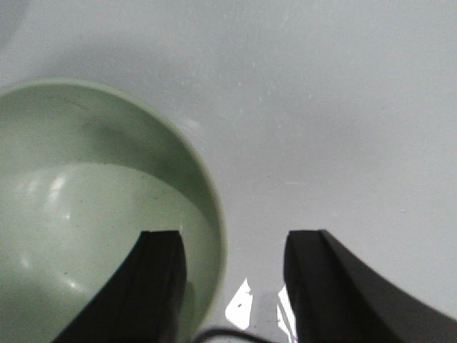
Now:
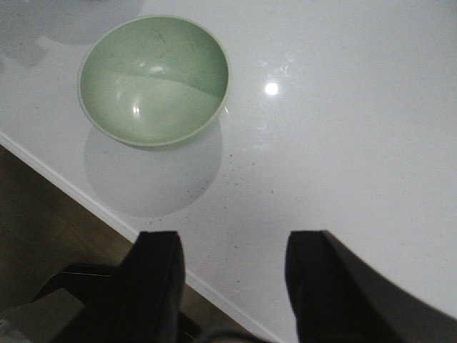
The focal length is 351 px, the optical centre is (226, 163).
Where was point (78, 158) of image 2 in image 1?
out of view
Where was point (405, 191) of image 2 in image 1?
out of view
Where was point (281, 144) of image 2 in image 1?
hidden
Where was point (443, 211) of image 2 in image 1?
out of view
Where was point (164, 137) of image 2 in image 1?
hidden
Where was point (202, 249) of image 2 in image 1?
out of view
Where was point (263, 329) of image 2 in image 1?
out of view
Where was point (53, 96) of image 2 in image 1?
out of view
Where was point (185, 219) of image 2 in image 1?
out of view
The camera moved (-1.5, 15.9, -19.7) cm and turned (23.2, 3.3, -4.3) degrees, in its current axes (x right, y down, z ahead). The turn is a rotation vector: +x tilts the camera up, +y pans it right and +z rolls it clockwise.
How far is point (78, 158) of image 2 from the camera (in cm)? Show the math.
Match in image 1: out of view, so can't triangulate
Depth by eye ≈ 35.0 cm
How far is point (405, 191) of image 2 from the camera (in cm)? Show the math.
Match in image 1: out of view, so can't triangulate
Depth by eye ≈ 33.8 cm
